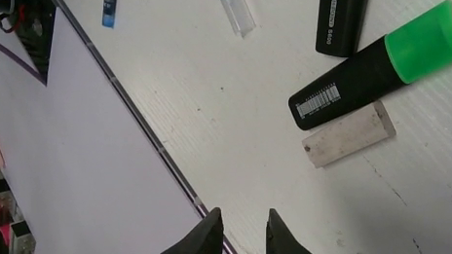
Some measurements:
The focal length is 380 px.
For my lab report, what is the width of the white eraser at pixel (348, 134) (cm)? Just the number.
2.1
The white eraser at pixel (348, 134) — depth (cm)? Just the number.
21.8
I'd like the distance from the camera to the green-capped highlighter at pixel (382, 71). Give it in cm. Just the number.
19.1
